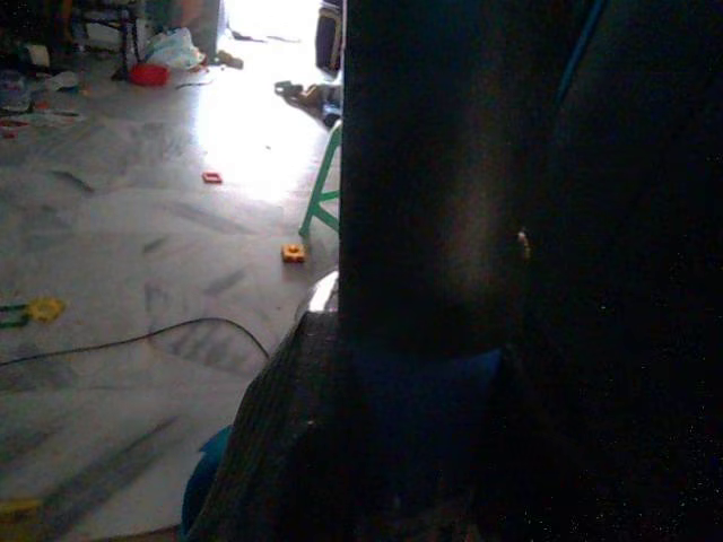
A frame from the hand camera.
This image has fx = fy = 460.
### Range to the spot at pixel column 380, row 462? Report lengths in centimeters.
6.8 centimeters

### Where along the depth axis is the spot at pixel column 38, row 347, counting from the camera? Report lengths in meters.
1.010 meters

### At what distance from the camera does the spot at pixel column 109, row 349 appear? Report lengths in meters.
1.043 meters

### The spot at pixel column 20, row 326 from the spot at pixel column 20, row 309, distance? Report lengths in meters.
0.061 meters

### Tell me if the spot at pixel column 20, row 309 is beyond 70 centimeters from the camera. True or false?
True

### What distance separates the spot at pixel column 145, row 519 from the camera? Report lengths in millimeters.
792 millimeters

